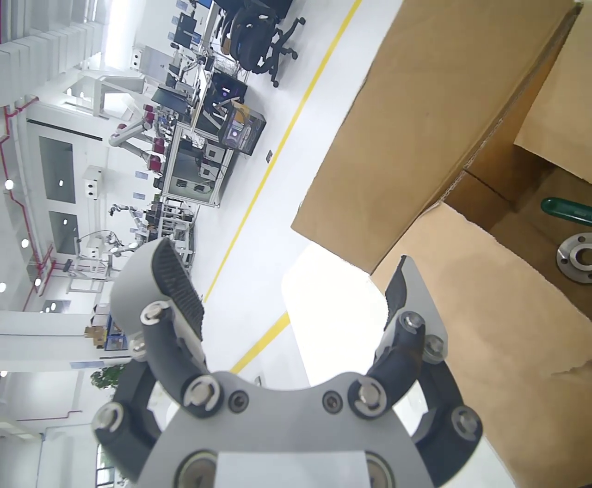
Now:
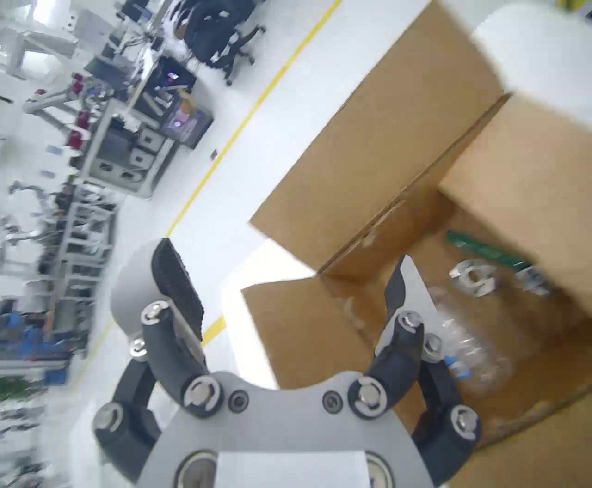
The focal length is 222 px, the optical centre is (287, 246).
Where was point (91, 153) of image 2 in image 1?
[168, 173]
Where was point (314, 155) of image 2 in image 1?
[347, 129]
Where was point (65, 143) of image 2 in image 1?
[148, 167]
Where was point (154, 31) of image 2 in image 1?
[204, 52]
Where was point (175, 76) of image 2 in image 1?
[228, 90]
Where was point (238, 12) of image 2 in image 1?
[276, 10]
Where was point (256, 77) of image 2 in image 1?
[301, 72]
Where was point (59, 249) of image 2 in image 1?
hidden
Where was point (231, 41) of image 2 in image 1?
[273, 42]
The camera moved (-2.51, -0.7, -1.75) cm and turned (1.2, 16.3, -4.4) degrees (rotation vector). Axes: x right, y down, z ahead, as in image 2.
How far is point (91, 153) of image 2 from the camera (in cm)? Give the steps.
Match in image 1: (168, 173)
Lens distortion: too large to triangulate
Depth ≈ 261.7 cm
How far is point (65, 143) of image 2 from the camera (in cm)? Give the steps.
Match in image 1: (148, 167)
Lens distortion: too large to triangulate
Depth ≈ 264.7 cm
